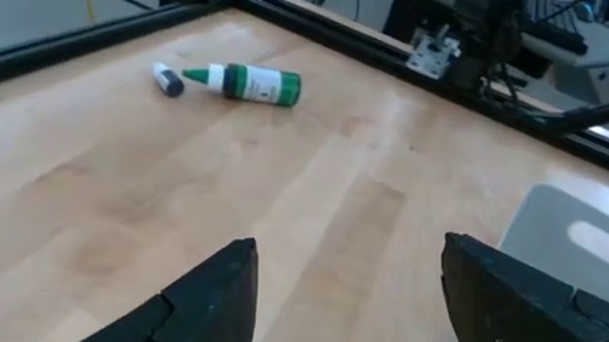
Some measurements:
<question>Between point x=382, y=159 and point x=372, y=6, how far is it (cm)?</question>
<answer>Around 310.7 cm.</answer>
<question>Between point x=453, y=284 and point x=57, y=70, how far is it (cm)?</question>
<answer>Around 43.7 cm.</answer>
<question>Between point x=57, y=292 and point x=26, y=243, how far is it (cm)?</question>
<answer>Around 4.1 cm.</answer>
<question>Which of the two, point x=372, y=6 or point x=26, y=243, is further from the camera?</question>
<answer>Point x=372, y=6.</answer>
